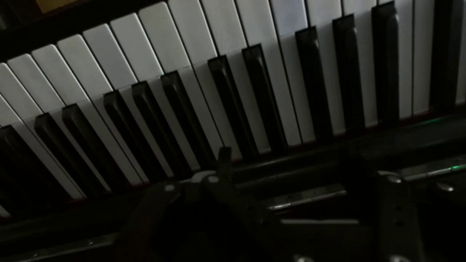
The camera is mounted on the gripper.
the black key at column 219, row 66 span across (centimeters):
1.5
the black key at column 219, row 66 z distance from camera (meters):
0.201
